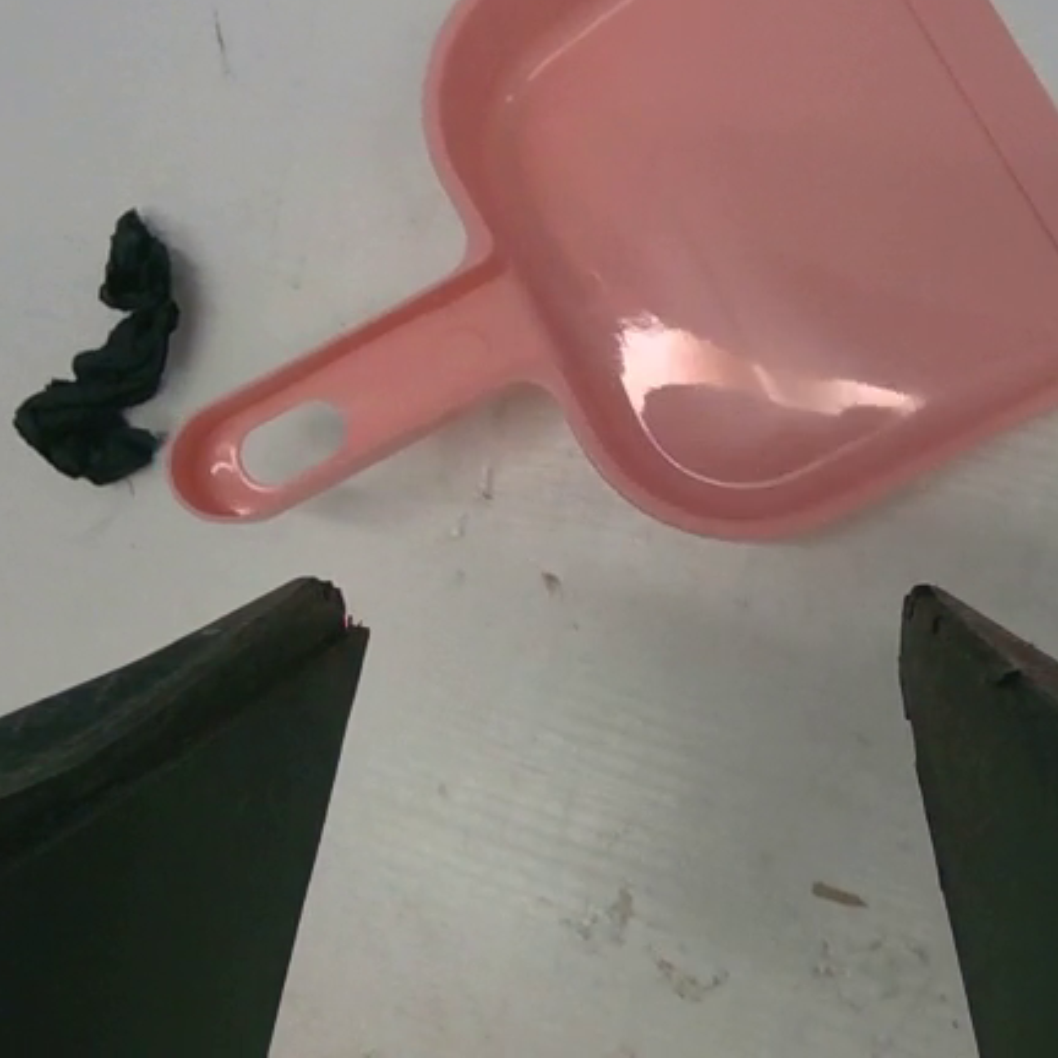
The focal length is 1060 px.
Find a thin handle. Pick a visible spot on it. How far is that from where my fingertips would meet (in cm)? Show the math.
Where the fingertips would meet: at (618, 604), depth ≈ 14.9 cm
Thin handle: at (449, 348), depth ≈ 22.7 cm
Ahead = object depth - fingertip depth = 22.7 - 14.9 = 7.8 cm
Right of the fingertips ≈ -3.9 cm
Down from the fingertips ≈ -4.6 cm
Straight-line distance = sqrt(ahead^2 + right^2 + down^2) = sqrt(7.8^2 + (-3.9)^2 + (-4.6)^2) = 9.9 cm
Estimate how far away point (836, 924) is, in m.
0.242
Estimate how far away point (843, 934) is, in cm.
24.1
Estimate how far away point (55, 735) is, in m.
0.088
